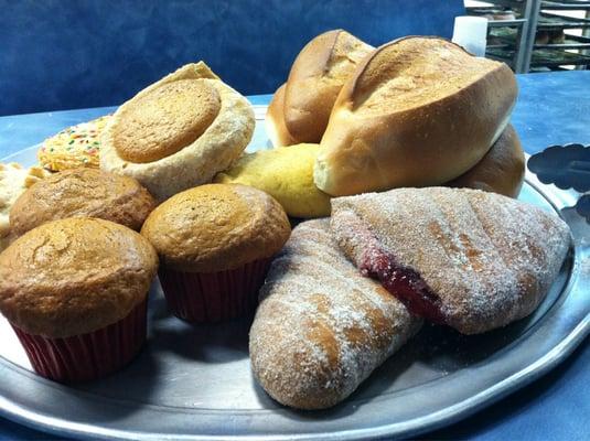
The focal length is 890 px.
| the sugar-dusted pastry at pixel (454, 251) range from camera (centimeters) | 47.9 |
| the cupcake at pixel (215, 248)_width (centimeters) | 8.1 |
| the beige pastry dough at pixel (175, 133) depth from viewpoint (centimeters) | 55.6 |
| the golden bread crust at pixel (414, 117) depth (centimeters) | 53.6 |
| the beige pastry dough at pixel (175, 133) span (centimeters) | 10.1 |
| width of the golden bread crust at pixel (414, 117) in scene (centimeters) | 9.1 |
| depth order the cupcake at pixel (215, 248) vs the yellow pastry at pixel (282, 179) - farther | yellow pastry |
